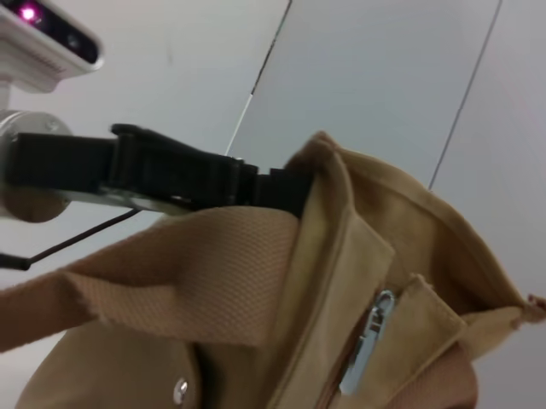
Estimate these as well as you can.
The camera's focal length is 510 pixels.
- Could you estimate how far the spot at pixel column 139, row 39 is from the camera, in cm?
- 78.7 centimetres
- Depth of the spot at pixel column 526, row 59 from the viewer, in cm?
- 64.2 centimetres
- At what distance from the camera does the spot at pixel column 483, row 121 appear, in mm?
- 648 millimetres
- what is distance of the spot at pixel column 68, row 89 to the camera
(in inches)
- 28.9 inches
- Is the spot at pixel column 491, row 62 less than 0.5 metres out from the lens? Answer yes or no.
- No
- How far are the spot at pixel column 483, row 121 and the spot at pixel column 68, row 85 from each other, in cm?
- 56.0 centimetres
